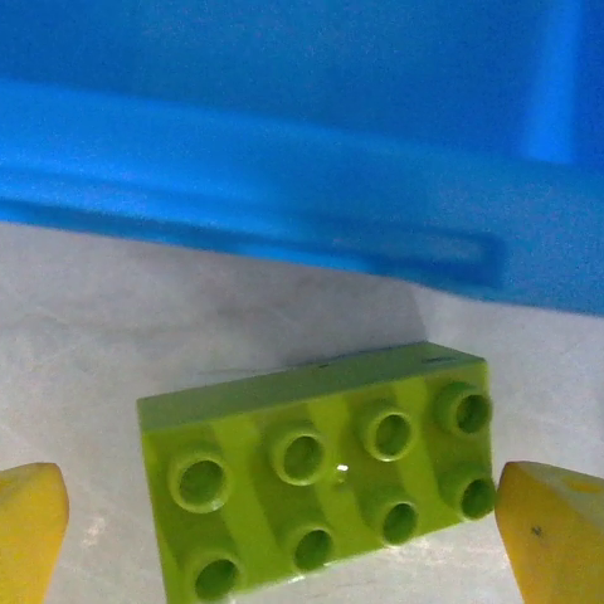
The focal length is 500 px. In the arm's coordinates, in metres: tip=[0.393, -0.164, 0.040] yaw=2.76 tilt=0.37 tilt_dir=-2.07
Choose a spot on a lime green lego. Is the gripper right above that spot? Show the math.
Lime green lego: pixel (315, 472)
Where the gripper would land: (280, 490)
Error right in the picture ≈ 0.006 m
Error up in the picture ≈ 0.008 m
Picture right, in the arm's axes = (cos(yaw), sin(yaw)) = (cos(2.76), sin(2.76)) = (-0.928, 0.372)
Picture up, in the arm's axes = (-sin(yaw), cos(yaw)) = (-0.372, -0.928)
Move = error right × picture right + error up × picture up = 0.006 × (-0.928, 0.372) + 0.008 × (-0.372, -0.928) = (-0.009, -0.005) m
Goal = tip + move = (0.393, -0.164) + (-0.009, -0.005) = (0.384, -0.169) m
Distance to move = √((-0.009)² + (-0.005)²) = 0.010 m
Lined up (within 0.02 m)? 0.010 < 0.02, so yes
